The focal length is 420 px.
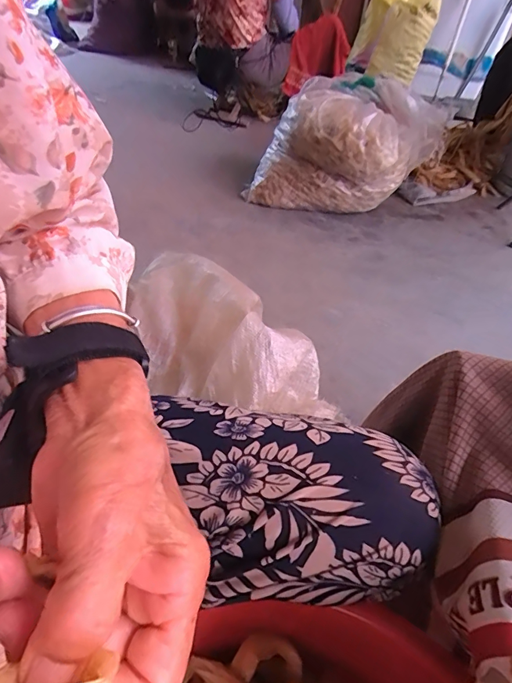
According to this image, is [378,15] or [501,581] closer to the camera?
[501,581]

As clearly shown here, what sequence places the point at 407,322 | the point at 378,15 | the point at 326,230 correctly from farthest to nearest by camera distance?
the point at 378,15
the point at 326,230
the point at 407,322

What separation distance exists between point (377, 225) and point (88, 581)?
4.517ft

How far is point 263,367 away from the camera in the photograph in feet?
1.650

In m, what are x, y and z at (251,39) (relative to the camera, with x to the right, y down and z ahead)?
(-0.021, -1.289, 1.802)

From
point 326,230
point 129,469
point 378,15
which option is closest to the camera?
point 129,469

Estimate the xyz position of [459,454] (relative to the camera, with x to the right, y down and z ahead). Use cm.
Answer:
(13.4, 7.4, 27.8)

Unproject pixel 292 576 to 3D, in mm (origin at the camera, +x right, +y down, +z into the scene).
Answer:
(22, 139, 251)

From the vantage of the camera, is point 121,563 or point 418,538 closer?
point 121,563

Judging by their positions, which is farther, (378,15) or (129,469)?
(378,15)

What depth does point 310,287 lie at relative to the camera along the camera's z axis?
3.469 feet

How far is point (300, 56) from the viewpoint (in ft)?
6.490

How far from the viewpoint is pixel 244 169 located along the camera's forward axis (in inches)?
69.98

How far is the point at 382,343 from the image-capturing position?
921 millimetres

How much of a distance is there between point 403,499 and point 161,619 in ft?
0.519

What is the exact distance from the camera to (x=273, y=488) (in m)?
0.250

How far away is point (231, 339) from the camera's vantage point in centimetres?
51.9

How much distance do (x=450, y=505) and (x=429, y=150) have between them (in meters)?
1.392

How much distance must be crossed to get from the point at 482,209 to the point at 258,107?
4.287ft

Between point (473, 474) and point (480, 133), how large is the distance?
179.9 centimetres

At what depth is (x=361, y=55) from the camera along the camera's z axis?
2163mm

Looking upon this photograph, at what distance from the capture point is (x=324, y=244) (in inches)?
48.10

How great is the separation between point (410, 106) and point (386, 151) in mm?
272
